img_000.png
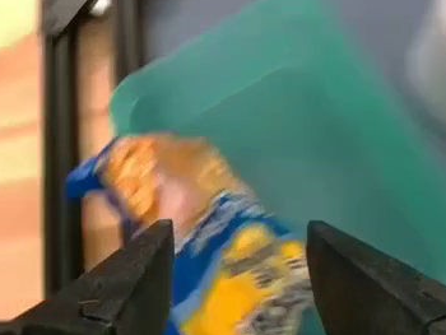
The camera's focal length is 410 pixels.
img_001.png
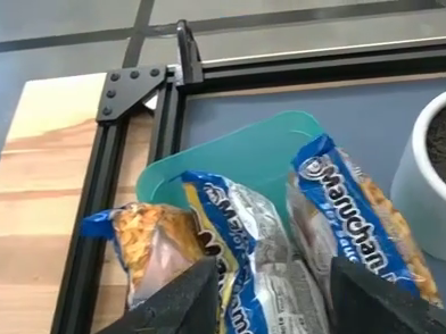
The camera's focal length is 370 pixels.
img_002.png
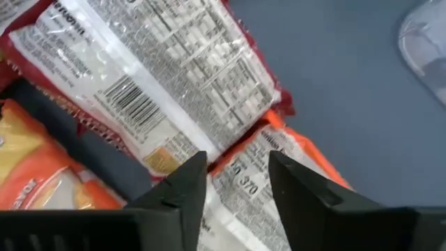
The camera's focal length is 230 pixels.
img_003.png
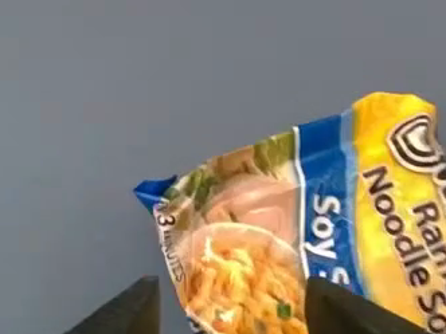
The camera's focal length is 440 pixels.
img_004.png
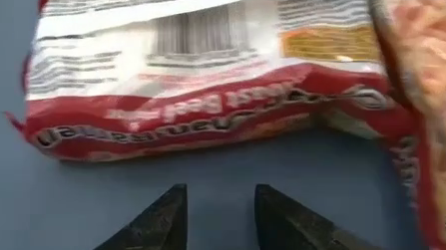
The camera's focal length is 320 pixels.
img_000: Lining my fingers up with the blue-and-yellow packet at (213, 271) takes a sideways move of 0.7cm to the left.
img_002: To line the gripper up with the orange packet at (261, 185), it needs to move 1.2cm to the right.
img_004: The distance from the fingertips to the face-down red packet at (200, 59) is 4.6cm.
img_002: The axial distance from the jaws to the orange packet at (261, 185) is 1.6cm.
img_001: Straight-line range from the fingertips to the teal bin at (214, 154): 15.5cm.
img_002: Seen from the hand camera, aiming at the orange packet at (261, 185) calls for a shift down.
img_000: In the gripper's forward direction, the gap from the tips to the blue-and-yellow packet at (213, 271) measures 3.2cm.
